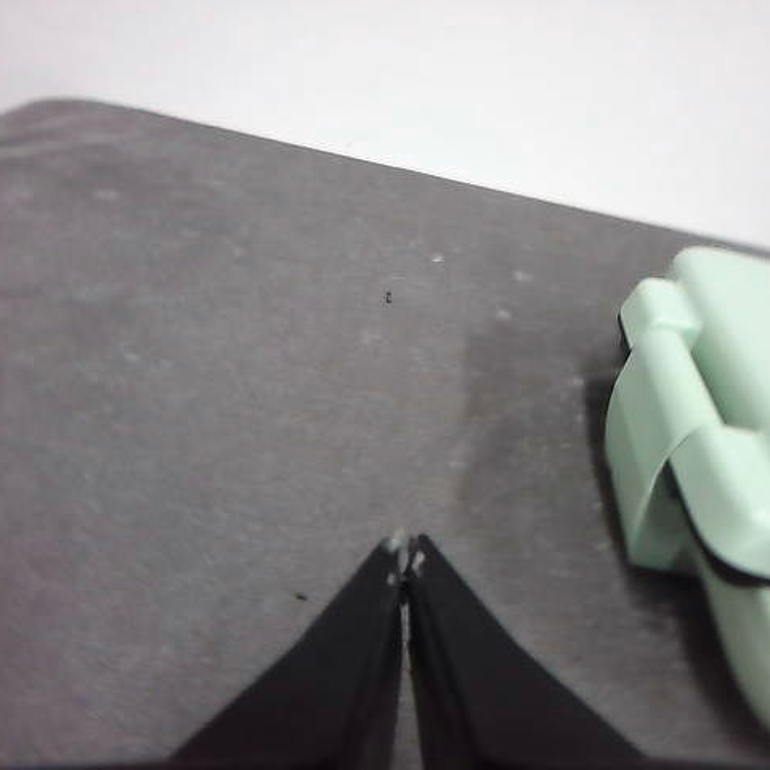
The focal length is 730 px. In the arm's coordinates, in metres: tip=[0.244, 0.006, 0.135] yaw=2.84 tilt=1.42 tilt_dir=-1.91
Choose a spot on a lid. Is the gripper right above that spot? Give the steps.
Lid: pixel (762, 385)
Where the gripper would land: below the image
Offset right in the image ≈ 0.137 m
Offset up in the image ≈ 0.140 m
Image right, in the arm's axes = (cos(yaw), sin(yaw)) = (cos(2.84), sin(2.84)) = (-0.955, 0.297)
Image up, in the arm's axes = (-sin(yaw), cos(yaw)) = (-0.297, -0.955)
Move = offset right × image right + offset up × image up = 0.137 × (-0.955, 0.297) + 0.140 × (-0.297, -0.955) = (-0.172, -0.093) m
Goal = tip + move = (0.244, 0.006) + (-0.172, -0.093) = (0.072, -0.087) m
Distance to move = √((-0.172)² + (-0.093)²) = 0.196 m
Lined up (within 0.02 m)? 0.196 ≥ 0.02, so no
